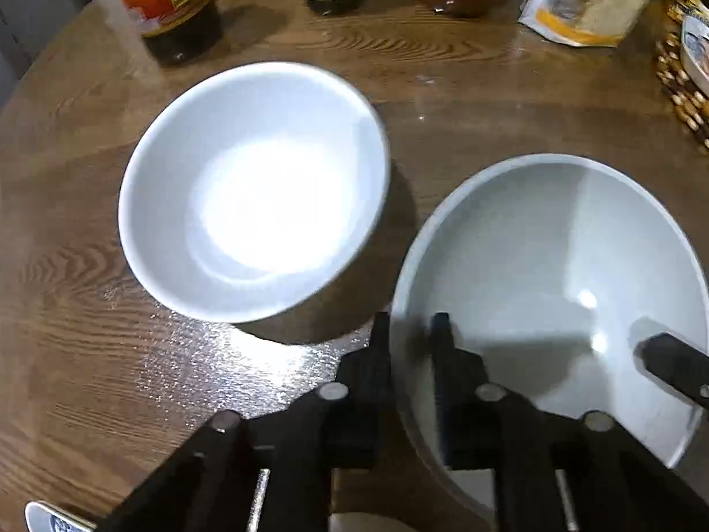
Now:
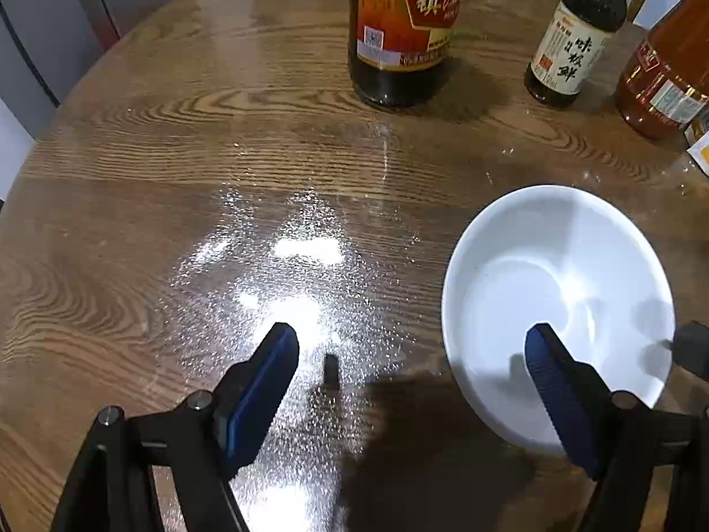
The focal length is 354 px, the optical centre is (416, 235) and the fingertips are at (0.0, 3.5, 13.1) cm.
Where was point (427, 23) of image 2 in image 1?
out of view
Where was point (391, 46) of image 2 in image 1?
[150, 15]
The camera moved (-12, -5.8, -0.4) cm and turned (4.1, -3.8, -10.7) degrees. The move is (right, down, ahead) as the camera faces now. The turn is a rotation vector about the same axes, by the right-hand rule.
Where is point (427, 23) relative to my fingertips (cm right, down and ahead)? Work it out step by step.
Match in image 1: out of view, so can't triangulate
Estimated depth: about 15.6 cm
Right of the camera: about 0.5 cm
Down from the camera: about -10.7 cm
From the fingertips = (right, down, depth) - fingertips = (0.5, -10.7, 15.6) - (0.0, 3.5, 13.1) = (0.5, -14.2, 2.5) cm
Between the fingers? no
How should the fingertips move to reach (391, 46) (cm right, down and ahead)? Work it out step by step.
Match in image 1: (150, 15)
Lens distortion: too large to triangulate
Estimated depth: about 16.7 cm
Right of the camera: about -1.3 cm
Down from the camera: about -10.0 cm
From the fingertips = (right, down, depth) - fingertips = (-1.3, -10.0, 16.7) - (0.0, 3.5, 13.1) = (-1.3, -13.5, 3.6) cm
Between the fingers? no
